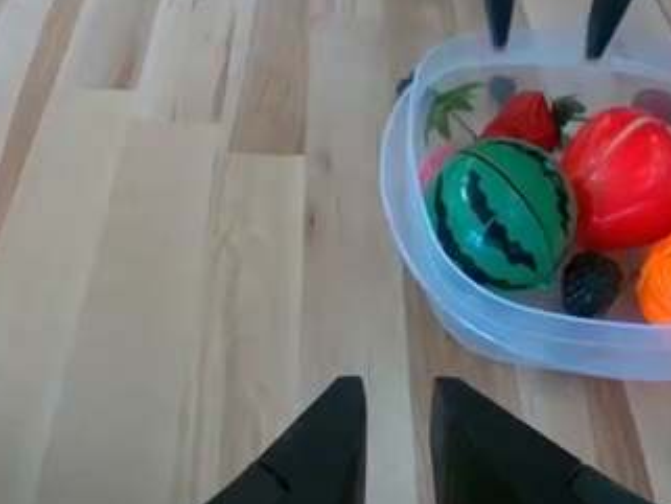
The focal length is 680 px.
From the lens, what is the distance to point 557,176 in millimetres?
251

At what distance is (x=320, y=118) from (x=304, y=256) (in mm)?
90

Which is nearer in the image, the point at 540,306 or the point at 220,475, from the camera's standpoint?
the point at 220,475

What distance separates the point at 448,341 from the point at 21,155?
0.220 meters

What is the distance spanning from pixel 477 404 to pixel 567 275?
0.627ft

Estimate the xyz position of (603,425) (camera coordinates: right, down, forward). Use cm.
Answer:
(10.4, 6.7, 25.5)

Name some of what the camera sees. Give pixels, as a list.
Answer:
- clear round tupperware [452, 289]

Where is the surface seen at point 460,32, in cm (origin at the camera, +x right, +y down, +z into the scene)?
(7.4, -12.9, 40.7)

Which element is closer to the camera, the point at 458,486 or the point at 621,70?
the point at 458,486

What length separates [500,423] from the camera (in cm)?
8.5

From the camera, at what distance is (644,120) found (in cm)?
26.4

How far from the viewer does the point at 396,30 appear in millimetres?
404

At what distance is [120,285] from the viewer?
287 mm

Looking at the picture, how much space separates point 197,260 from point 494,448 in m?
0.234

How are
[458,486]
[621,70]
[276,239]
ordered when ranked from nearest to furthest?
[458,486], [276,239], [621,70]

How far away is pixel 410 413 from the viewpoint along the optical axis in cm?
25.7

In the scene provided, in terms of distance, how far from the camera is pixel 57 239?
0.300 m

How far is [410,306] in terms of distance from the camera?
0.287 metres
